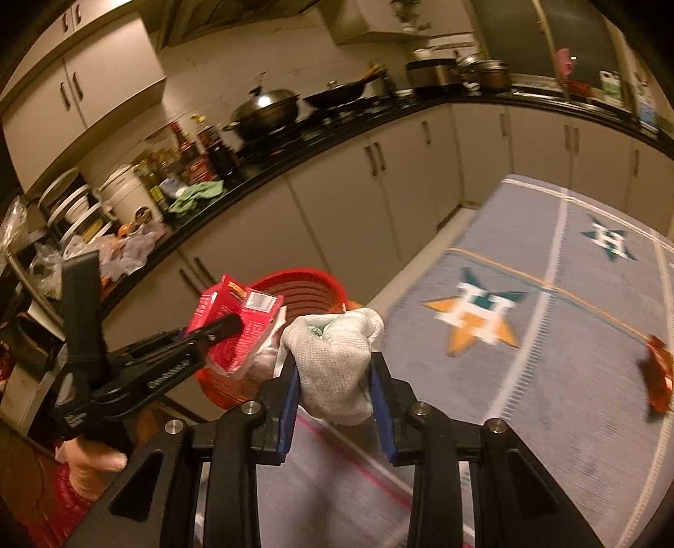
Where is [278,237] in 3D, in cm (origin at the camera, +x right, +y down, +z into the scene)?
(-17.3, -17.1, 81.1)

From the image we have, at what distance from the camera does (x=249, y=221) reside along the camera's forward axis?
2.388ft

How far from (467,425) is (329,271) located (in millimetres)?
954

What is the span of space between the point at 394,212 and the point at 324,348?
44.59 inches

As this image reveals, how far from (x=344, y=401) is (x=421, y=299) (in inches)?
6.71

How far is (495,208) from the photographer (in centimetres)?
31.8

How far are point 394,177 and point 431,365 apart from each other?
103.6cm

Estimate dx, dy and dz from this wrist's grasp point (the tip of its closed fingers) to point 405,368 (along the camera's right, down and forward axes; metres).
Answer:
(0.062, 0.030, 0.076)

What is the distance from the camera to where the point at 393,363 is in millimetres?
212

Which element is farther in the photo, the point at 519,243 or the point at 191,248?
the point at 191,248

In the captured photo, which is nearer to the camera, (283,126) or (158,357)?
(158,357)

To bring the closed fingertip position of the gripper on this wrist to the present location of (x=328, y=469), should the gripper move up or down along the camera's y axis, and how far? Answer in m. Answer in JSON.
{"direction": "down", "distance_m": 0.100}

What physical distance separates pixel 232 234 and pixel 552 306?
2.470ft

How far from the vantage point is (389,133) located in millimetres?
928

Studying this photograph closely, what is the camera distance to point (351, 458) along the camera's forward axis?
0.165 meters

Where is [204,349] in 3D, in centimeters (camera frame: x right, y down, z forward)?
(-9.3, 4.3, 17.0)

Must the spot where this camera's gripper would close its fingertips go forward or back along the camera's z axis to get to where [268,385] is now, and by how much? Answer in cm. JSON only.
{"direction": "back", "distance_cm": 3.6}

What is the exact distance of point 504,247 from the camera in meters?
0.261

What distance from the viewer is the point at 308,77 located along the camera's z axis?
42.63 inches

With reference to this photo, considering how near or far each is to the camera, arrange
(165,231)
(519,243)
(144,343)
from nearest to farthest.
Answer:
(144,343) → (519,243) → (165,231)

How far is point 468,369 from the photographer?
185mm

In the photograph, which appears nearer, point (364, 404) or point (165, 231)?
point (364, 404)

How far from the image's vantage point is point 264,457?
6.4 centimetres

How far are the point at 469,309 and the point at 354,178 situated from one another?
0.817m

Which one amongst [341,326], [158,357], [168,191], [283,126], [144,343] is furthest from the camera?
[283,126]

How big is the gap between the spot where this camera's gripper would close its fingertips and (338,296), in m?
0.162

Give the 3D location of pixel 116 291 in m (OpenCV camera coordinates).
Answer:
(-0.586, 0.004, 0.520)
